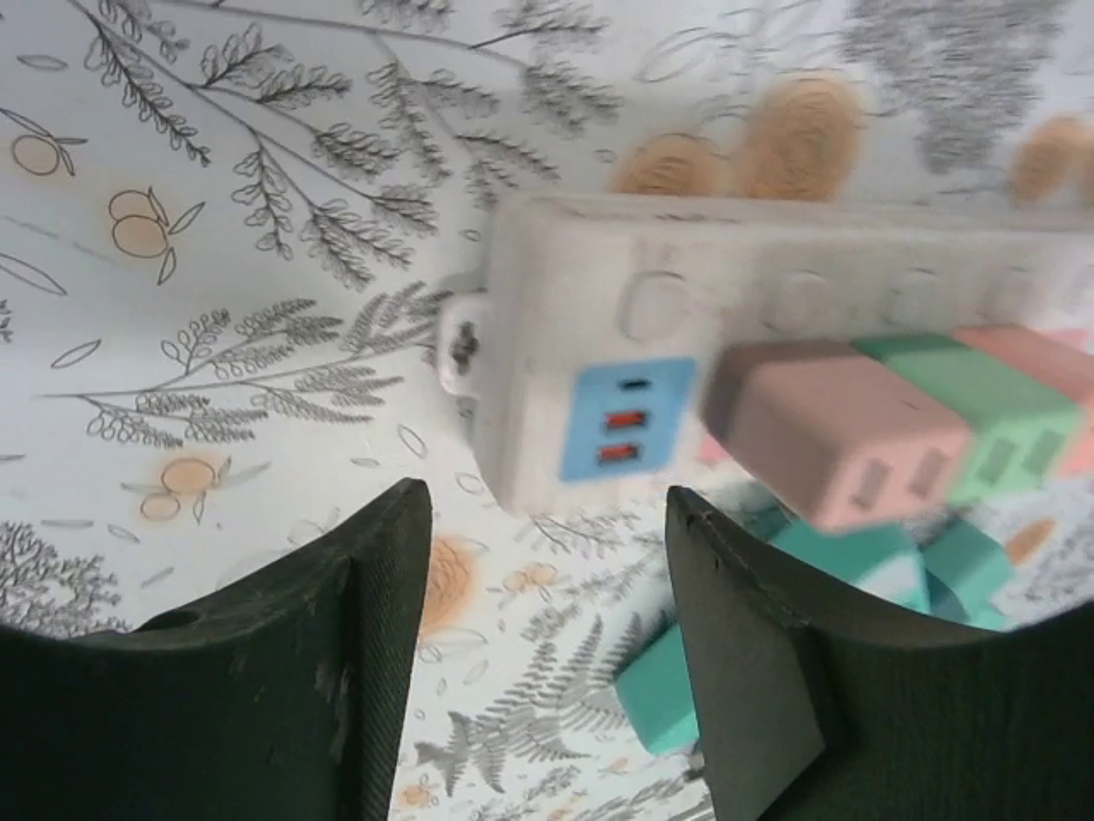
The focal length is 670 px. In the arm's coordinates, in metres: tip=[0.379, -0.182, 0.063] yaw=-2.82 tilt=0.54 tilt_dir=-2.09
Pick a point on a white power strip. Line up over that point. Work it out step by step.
White power strip: pixel (640, 286)
Spot straight below the gripper: (517, 456)
Gap right in the image: about 0.028 m
Gap up in the image: about 0.041 m
Image right, in the arm's axes = (cos(yaw), sin(yaw)) = (cos(-2.82), sin(-2.82)) = (-0.949, -0.316)
Image up, in the arm's axes = (-sin(yaw), cos(yaw)) = (0.316, -0.949)
Move = gap right * image right + gap up * image up = 0.028 * (-0.949, -0.316) + 0.041 * (0.316, -0.949) = (-0.014, -0.048) m
Target = tip + move = (0.379, -0.182) + (-0.014, -0.048) = (0.365, -0.230) m
Distance to move = sqrt((-0.014)^2 + (-0.048)^2) = 0.050 m
Lined up already (within 0.02 m)? 0.050 >= 0.02, so no
